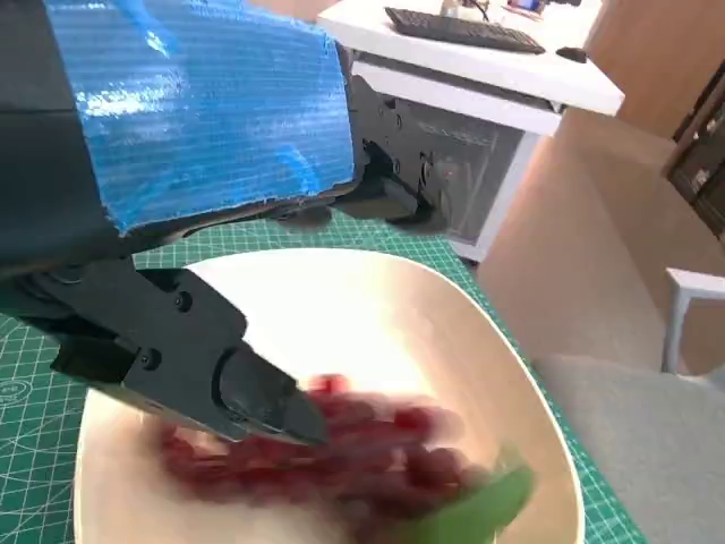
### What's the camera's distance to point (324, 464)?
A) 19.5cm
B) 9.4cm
A

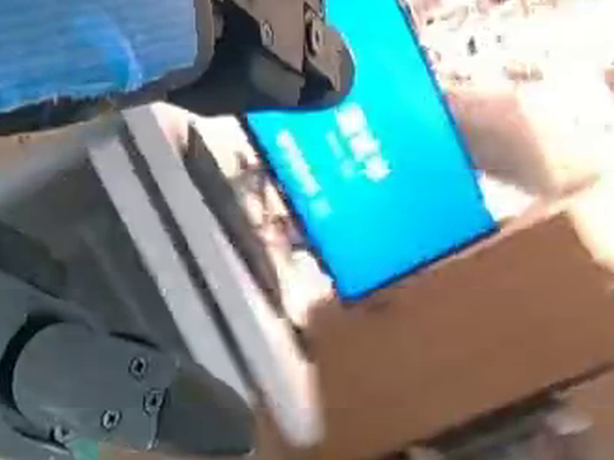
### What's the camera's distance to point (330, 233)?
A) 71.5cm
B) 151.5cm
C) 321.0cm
B

